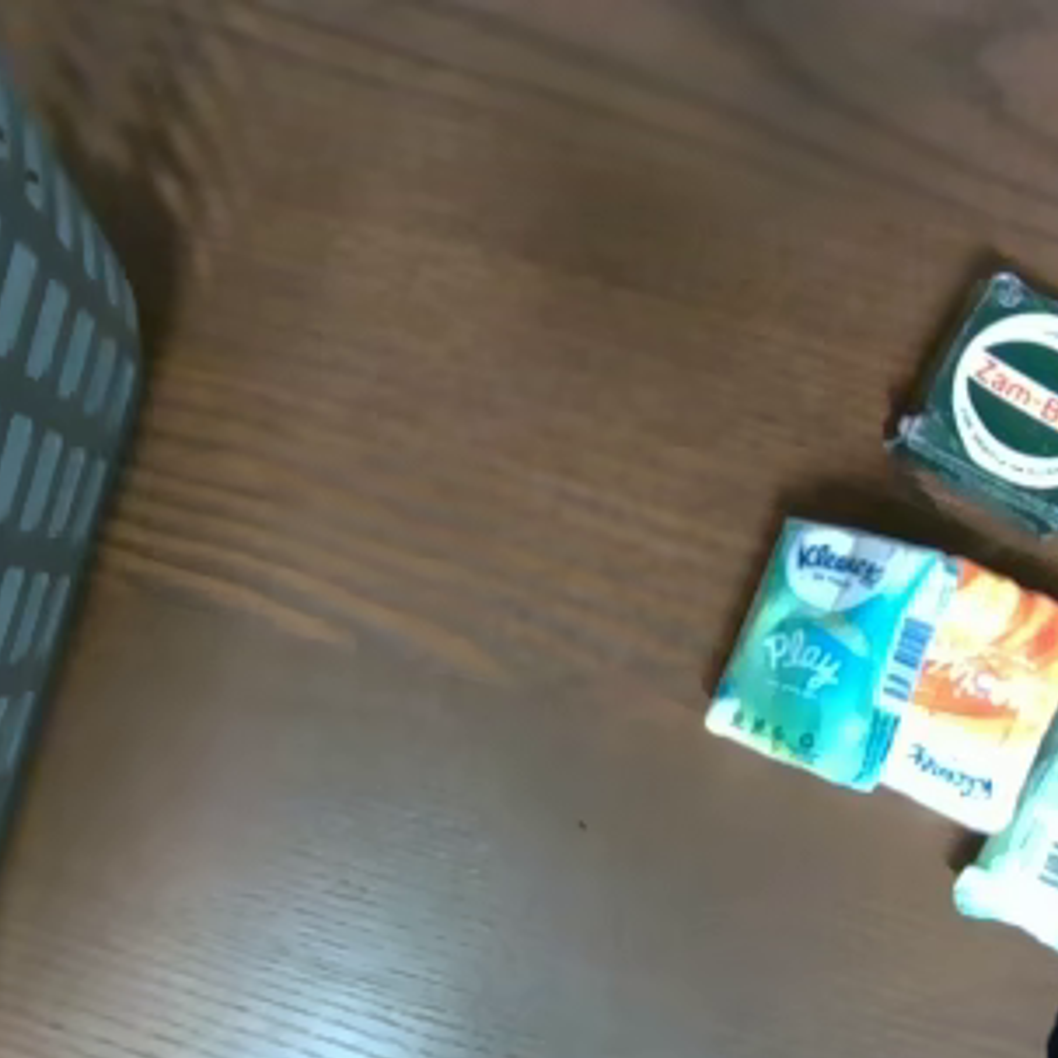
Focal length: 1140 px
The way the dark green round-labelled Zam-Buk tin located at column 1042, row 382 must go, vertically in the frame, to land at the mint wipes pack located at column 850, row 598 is down.
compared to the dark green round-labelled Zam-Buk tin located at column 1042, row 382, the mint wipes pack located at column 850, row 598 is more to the left in this shot.
